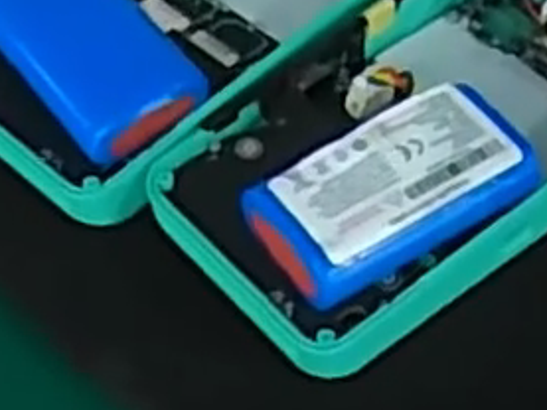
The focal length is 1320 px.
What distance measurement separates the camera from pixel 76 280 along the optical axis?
1.110 feet

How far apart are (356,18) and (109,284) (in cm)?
9.8

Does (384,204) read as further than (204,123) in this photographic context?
No

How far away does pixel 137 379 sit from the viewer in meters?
0.329

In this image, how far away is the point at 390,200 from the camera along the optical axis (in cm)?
30.8

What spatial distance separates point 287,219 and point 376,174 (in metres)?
0.025

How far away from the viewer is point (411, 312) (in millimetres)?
318

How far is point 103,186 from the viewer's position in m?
0.331

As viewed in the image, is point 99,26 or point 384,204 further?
point 99,26

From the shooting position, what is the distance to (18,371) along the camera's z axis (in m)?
0.332

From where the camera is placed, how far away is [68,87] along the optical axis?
1.089 ft

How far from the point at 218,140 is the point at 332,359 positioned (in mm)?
67

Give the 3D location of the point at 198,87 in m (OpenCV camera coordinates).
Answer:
(-0.019, -0.030, 0.338)

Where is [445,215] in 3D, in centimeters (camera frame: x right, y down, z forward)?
(4.1, 0.3, 31.1)

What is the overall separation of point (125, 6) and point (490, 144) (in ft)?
0.340

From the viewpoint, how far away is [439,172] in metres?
0.314

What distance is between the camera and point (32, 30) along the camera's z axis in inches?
13.34

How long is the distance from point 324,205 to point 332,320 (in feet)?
0.088

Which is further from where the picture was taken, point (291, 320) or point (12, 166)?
point (12, 166)

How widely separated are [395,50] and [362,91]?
3.0cm

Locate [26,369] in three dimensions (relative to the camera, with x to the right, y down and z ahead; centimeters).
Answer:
(-6.2, 4.1, 33.3)
